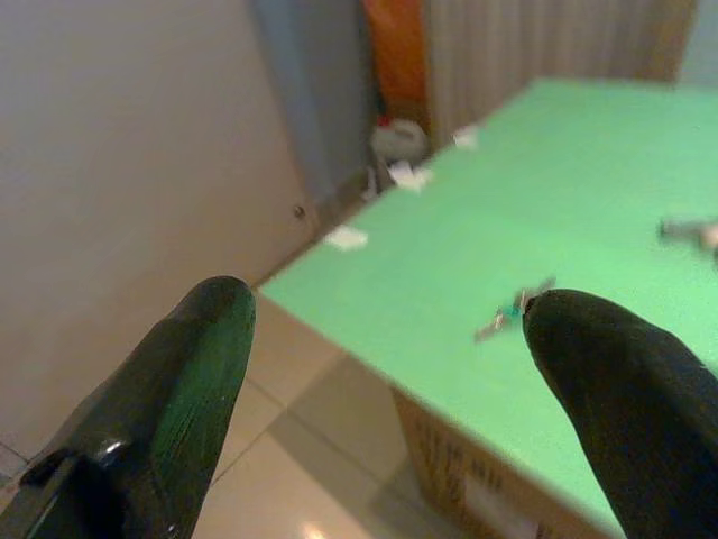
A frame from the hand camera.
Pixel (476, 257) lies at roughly 46 cm from the camera.
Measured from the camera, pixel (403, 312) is 42 cm away.
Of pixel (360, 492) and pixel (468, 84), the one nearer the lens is pixel (360, 492).
